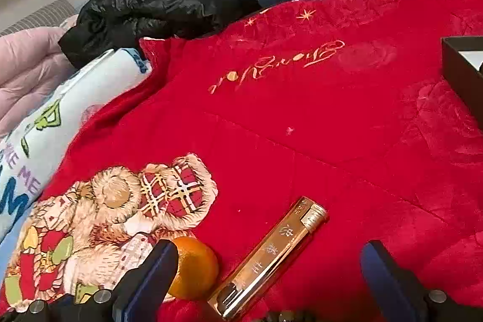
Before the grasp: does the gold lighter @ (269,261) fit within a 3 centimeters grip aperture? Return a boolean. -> true
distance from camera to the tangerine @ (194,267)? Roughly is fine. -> 13 centimeters, roughly.
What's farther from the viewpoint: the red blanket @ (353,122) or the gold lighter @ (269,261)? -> The red blanket is deeper.
